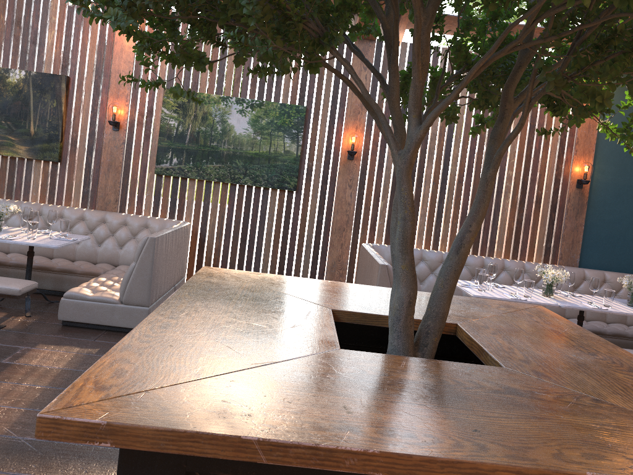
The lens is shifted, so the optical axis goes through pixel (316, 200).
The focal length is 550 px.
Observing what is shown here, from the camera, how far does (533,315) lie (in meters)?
2.57

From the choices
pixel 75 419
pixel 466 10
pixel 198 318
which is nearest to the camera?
pixel 75 419

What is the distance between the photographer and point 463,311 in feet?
8.12

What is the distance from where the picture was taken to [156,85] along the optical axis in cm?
248

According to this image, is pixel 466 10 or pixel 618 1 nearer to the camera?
pixel 618 1

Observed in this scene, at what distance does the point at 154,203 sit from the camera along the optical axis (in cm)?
639

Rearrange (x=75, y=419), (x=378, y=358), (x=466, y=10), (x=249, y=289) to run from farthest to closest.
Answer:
(x=466, y=10) > (x=249, y=289) > (x=378, y=358) > (x=75, y=419)

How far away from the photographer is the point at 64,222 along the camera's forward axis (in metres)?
5.22

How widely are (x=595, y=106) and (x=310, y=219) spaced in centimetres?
500

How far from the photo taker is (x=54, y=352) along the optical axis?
13.3ft

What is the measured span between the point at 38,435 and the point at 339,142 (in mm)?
5551

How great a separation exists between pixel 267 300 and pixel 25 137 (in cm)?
522

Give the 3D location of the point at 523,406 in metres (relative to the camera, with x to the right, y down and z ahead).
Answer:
(0.53, 0.52, 1.39)

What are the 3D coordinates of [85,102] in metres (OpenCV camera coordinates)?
(-2.67, -1.13, 6.32)

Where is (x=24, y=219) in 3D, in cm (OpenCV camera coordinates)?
(-276, 18, 517)

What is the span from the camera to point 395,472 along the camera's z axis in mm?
1064

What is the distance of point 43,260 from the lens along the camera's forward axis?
578cm

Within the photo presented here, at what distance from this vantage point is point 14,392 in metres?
3.33

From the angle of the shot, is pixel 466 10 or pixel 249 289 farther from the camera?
pixel 466 10

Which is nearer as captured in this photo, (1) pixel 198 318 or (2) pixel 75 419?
(2) pixel 75 419

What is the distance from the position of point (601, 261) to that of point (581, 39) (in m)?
5.82

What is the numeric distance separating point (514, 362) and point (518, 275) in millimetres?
3541

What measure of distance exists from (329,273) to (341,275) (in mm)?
150
